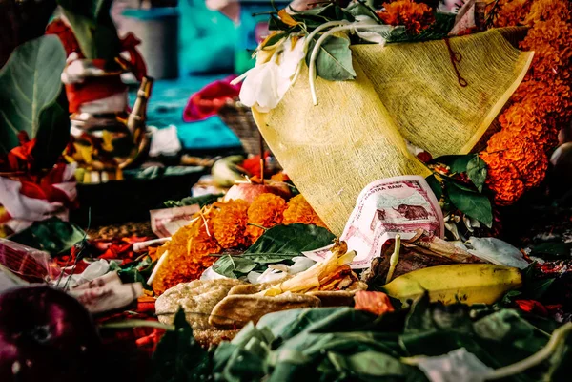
* **farther one between the banknote near column 388, row 217 and the red apple near column 256, row 190:** red apple
* **length of the red apple near column 256, row 190 (cm):** 6.0
* **nearer of the marigold garland near column 225, row 235 and the wicker basket:** marigold garland
